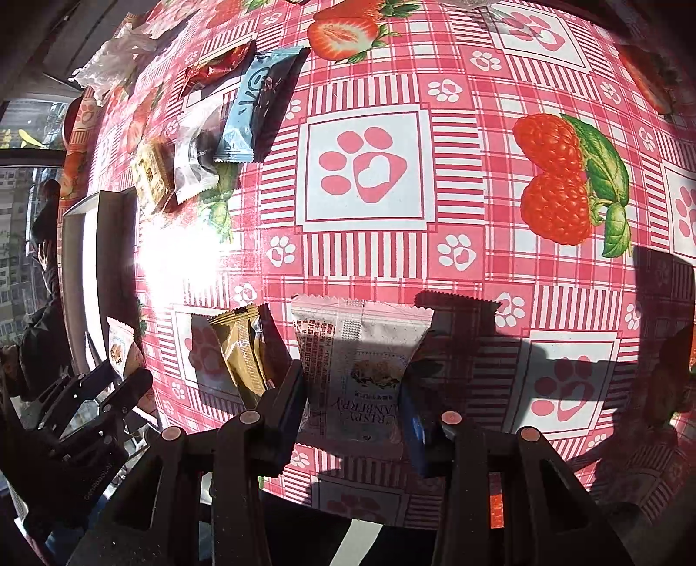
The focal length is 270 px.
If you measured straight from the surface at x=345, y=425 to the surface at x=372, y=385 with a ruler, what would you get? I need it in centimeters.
2.4 cm.
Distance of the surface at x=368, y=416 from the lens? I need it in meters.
0.100 m.
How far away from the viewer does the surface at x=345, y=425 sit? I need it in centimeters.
10.3 cm.
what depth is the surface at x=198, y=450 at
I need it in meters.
0.059 m.
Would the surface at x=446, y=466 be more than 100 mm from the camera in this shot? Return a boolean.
False
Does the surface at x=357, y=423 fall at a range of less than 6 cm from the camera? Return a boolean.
False
